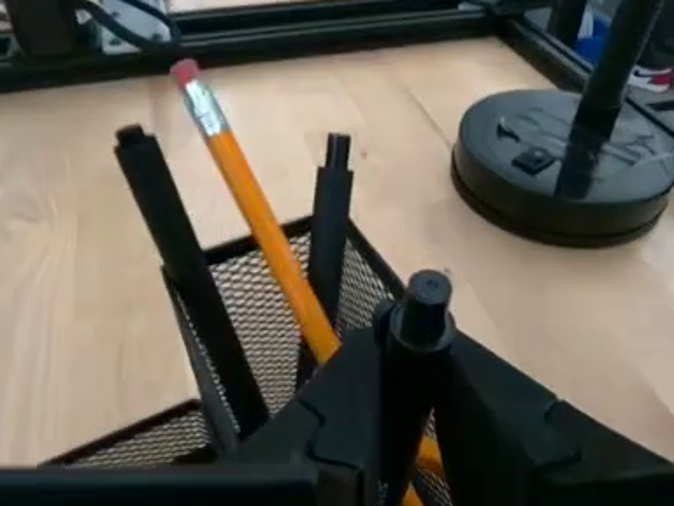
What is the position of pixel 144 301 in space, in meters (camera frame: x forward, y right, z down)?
(0.269, -0.091, 0.023)

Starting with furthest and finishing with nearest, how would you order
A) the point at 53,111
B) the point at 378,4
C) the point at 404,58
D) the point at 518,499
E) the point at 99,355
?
the point at 378,4 → the point at 404,58 → the point at 53,111 → the point at 99,355 → the point at 518,499

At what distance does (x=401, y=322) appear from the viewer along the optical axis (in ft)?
0.307

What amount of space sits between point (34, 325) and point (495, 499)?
0.245 m

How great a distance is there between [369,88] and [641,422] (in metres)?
0.292

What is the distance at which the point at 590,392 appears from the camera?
0.235 m

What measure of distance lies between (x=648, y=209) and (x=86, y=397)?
288 mm

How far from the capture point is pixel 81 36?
41.5 centimetres

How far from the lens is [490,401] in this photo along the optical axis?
73 millimetres

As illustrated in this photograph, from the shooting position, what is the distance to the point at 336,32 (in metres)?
0.457

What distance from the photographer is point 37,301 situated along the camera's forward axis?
26.8 centimetres

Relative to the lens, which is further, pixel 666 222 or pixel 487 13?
pixel 487 13

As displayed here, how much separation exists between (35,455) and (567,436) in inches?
8.37

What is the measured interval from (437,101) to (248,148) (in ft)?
0.475

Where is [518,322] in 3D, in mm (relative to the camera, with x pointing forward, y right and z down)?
(262, 85, 32)

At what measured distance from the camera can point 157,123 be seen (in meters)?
0.384

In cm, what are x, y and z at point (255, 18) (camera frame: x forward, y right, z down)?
(47.4, -6.8, -19.7)

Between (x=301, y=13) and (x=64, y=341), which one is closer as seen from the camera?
(x=64, y=341)

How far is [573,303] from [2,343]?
0.264 meters

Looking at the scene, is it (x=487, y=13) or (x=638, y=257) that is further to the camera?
(x=487, y=13)

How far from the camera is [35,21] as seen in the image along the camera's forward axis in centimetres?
39.4

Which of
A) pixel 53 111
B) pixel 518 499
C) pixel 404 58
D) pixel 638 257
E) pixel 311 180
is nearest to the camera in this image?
pixel 518 499

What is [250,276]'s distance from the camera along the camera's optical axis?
14.4 cm
